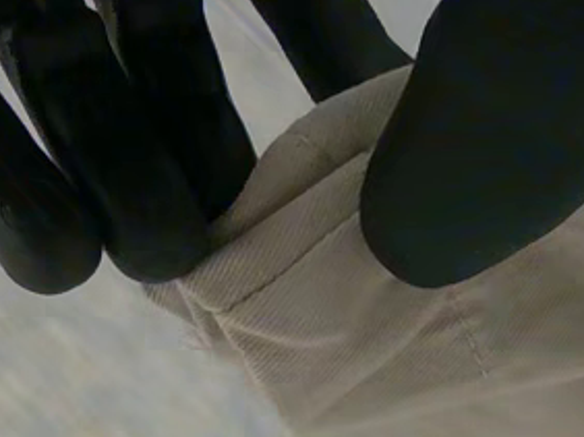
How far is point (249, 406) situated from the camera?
21.83 inches

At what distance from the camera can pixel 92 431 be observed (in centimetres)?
53.5

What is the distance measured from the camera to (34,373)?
53.0 centimetres

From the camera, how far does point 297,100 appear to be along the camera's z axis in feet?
1.833

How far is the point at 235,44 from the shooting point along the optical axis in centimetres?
54.8
